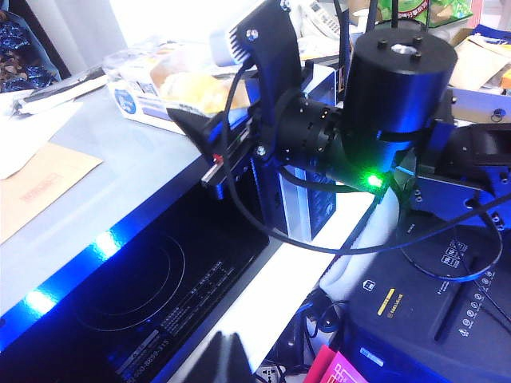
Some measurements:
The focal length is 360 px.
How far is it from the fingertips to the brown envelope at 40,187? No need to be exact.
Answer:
My estimate: 0.30 metres.
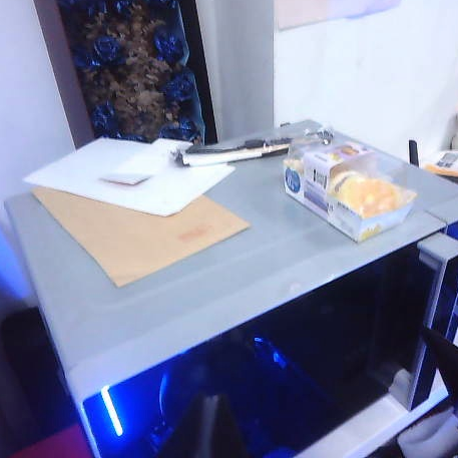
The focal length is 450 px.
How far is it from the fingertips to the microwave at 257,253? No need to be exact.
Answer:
My estimate: 0.33 metres.
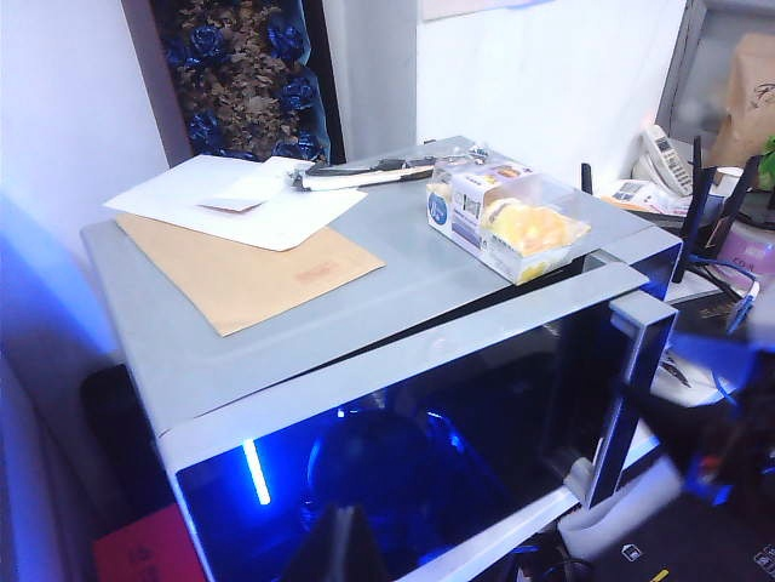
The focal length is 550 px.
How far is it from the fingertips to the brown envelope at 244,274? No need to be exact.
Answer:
My estimate: 0.37 metres.
